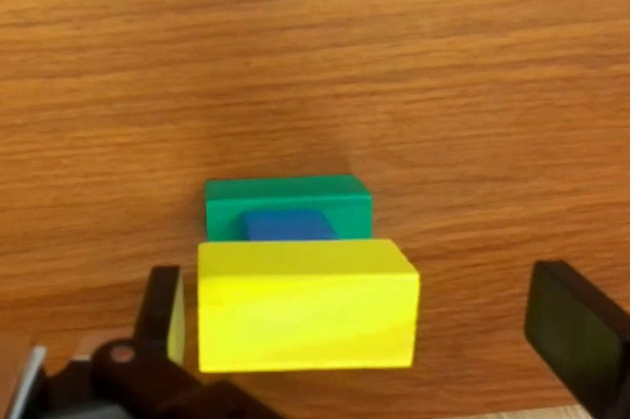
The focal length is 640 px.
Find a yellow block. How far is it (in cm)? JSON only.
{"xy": [306, 300], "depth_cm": 17.4}
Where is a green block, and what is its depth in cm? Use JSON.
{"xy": [333, 194], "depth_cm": 22.7}
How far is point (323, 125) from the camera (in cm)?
24.9
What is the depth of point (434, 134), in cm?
25.3
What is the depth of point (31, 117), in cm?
24.2
